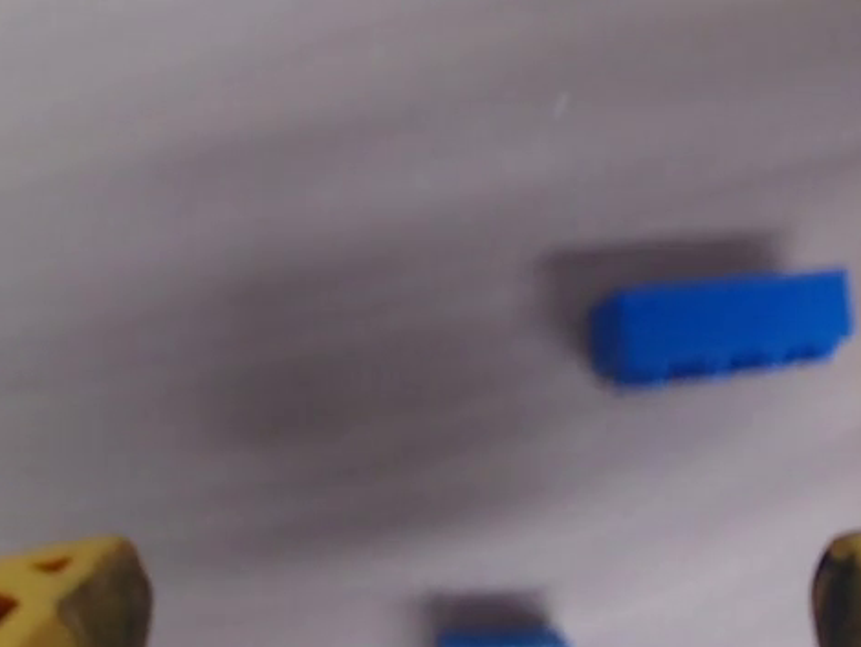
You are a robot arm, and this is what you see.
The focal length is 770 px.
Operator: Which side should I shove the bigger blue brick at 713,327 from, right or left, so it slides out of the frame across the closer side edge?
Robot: left
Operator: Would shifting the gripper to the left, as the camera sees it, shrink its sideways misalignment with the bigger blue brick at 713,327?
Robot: no
